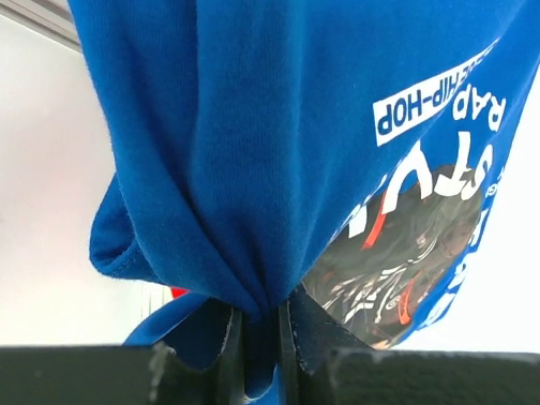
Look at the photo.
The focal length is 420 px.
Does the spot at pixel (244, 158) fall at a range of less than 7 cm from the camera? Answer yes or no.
No.
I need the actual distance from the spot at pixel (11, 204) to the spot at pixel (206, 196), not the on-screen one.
I'd say 31.9 cm.
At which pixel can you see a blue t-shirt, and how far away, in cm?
(287, 120), 9.7 cm
